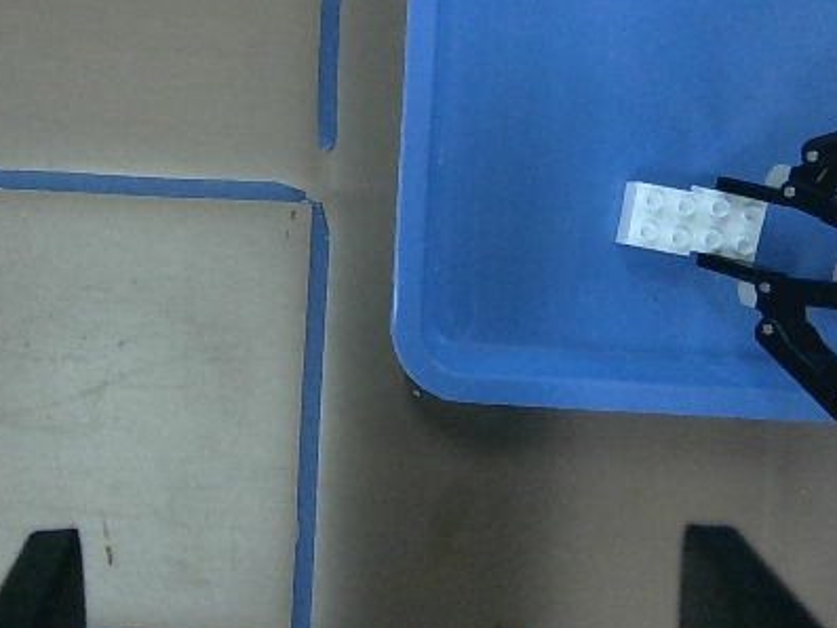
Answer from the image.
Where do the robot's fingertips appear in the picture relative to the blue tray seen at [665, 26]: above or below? In the picture, the robot's fingertips are below the blue tray seen at [665, 26].
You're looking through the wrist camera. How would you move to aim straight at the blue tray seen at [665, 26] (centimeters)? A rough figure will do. Translate 17 cm to the right and 10 cm up.
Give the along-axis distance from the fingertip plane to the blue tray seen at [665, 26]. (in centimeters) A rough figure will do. Around 36 cm to go.
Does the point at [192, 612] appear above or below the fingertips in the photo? The point at [192, 612] appears below the fingertips in the photo.
